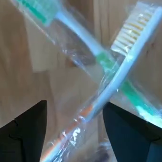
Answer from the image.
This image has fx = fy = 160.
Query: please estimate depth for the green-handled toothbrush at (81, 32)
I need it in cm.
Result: The green-handled toothbrush at (81, 32) sits about 10.1 centimetres away.
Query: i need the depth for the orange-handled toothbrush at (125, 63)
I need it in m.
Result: About 0.104 metres.
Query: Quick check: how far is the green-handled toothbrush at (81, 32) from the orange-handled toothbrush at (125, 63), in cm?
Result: They're about 3.5 centimetres apart.
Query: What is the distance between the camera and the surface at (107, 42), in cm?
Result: It's 10.7 centimetres away.
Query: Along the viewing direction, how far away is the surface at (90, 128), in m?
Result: That's 0.125 metres.
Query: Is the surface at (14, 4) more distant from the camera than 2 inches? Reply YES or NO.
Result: YES.
